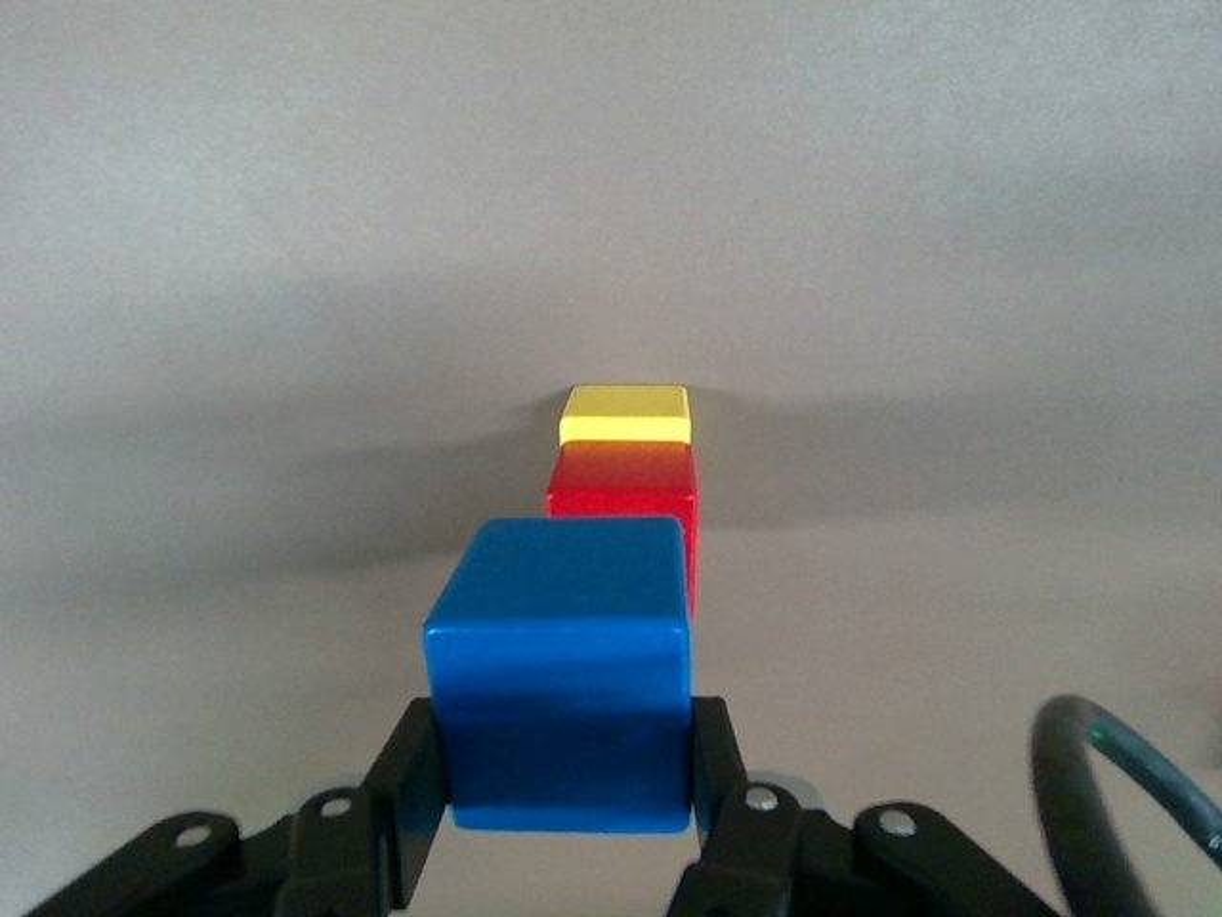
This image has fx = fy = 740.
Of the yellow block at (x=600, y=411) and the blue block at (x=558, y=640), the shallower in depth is the blue block.
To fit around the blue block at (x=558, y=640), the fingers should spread 4.9 cm.
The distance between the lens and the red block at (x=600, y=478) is 25.3 cm.
